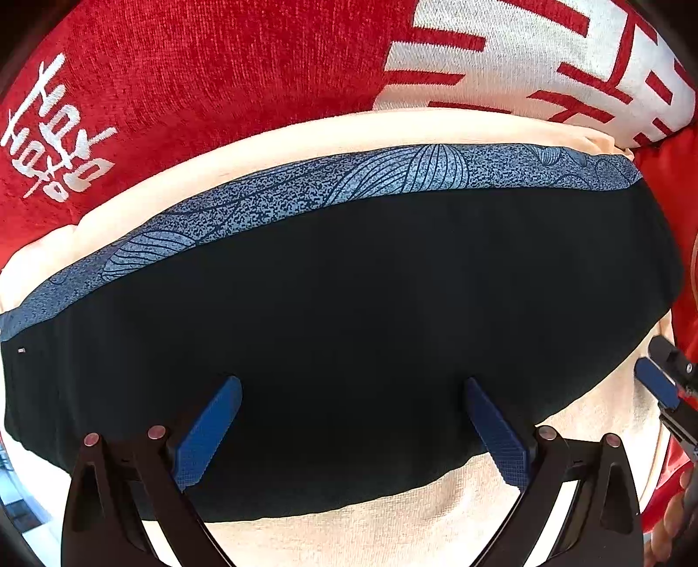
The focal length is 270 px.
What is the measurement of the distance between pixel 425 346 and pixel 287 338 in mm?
79

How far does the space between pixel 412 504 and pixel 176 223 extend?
0.249m

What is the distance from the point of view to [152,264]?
6.42 inches

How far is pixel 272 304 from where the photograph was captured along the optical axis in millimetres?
151

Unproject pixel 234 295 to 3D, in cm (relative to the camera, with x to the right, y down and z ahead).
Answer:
(-7.0, 0.0, 15.3)

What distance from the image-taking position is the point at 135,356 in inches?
5.66

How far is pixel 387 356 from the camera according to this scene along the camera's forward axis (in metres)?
0.154

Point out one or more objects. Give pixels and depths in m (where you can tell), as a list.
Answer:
- cream blanket (436, 523)
- folded pants (340, 314): 0.148 m
- red cushion (175, 70)

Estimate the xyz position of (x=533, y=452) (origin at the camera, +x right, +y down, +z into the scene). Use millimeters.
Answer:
(57, 49, 60)

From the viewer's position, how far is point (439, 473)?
5.13 inches

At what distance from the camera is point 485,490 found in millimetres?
129

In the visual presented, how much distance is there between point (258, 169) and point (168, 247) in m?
0.088

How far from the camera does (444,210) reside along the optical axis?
16.6 cm

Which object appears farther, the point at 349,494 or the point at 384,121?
the point at 384,121

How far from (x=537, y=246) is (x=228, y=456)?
0.249 metres

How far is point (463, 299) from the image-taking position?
153mm
